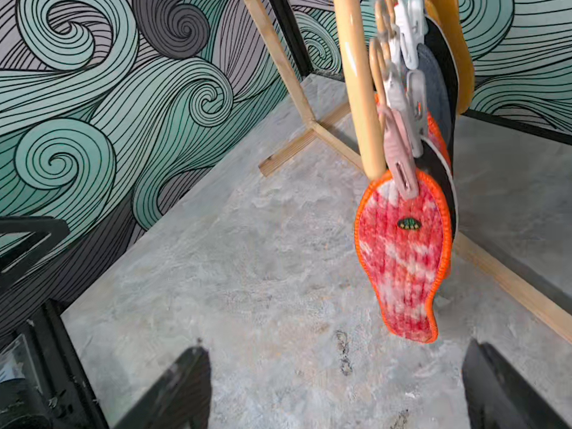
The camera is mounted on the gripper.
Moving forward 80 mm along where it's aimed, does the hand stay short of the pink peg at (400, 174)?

yes

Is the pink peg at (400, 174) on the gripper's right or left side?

right

